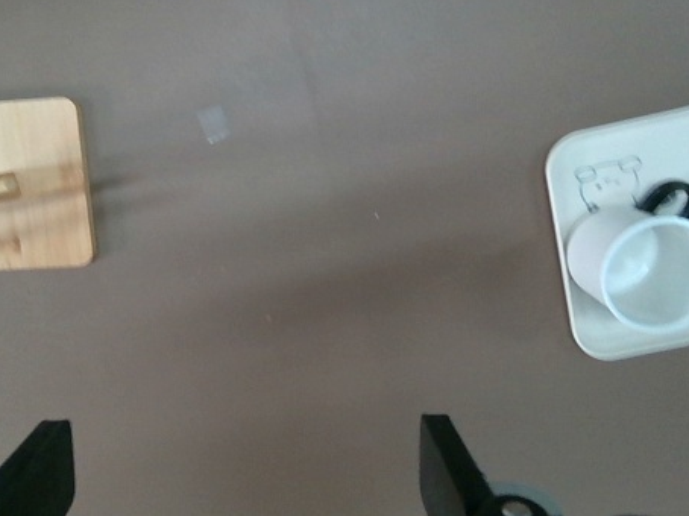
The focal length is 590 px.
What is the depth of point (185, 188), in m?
0.557
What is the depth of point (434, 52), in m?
0.528
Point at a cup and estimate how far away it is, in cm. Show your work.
Pixel: (651, 266)
Endpoints: (626, 207), (675, 328)
Size in pixels = √((675 - 626)² + (328 - 207)²) = 131 px
Physical size ≈ 11.3 cm
Distance from the camera = focal length · physical size / size in pixels = 590 · 11.3 / 131 = 50.9 cm
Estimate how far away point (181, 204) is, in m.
0.559
